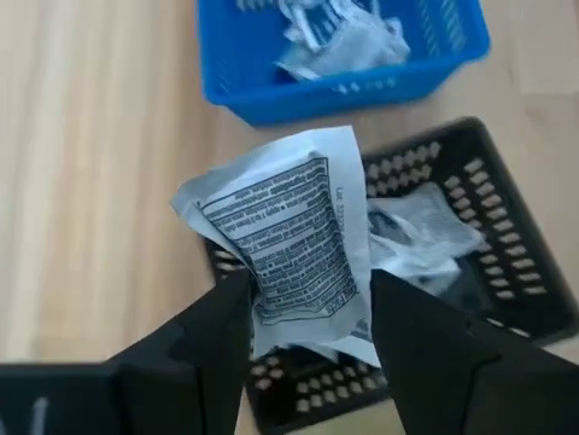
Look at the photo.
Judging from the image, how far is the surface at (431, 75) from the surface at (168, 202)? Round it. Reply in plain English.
About 18 cm.
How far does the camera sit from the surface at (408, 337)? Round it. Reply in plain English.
Its depth is about 8 cm.
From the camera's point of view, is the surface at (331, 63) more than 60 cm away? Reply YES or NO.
NO
